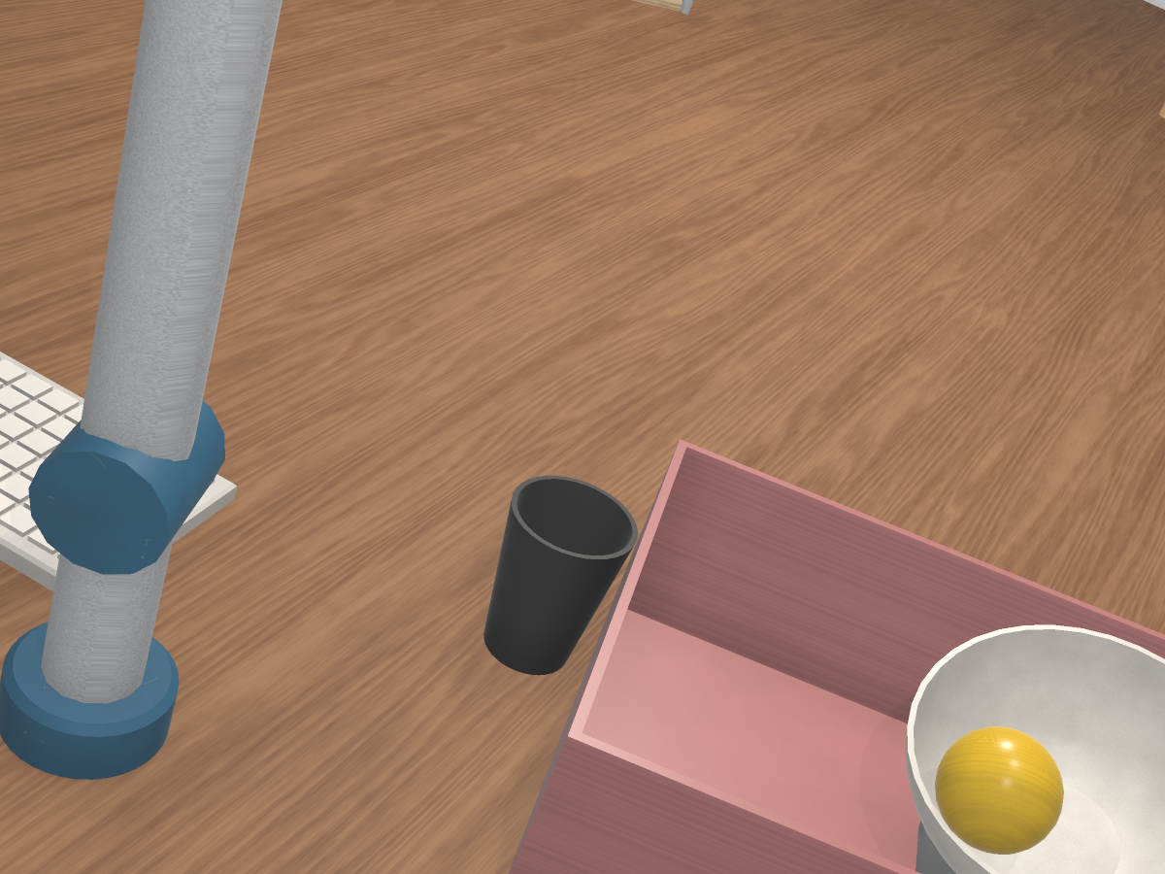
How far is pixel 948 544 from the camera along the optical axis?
3.625 feet

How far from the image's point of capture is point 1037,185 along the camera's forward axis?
71.71 inches

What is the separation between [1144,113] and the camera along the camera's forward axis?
7.348 feet

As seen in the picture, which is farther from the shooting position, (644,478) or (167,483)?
(644,478)

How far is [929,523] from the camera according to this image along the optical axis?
112.0cm

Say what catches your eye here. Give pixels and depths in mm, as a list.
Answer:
- ball (999, 790): 694 mm

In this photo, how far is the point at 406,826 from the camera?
2.437ft

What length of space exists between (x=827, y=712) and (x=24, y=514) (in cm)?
45.2

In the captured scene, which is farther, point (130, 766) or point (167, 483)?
point (130, 766)

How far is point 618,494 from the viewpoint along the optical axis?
40.50 inches

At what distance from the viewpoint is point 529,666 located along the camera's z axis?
33.61 inches

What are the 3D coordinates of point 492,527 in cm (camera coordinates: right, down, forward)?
(-5.4, 5.5, 95.7)

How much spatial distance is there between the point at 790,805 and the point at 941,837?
11.9cm

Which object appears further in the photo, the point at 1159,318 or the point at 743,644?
the point at 1159,318

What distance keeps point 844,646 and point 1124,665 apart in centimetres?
15.9

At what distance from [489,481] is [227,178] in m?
0.447

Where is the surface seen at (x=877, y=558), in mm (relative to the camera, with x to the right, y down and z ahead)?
(162, 67, 872)

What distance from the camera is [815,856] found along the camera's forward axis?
64.8 cm
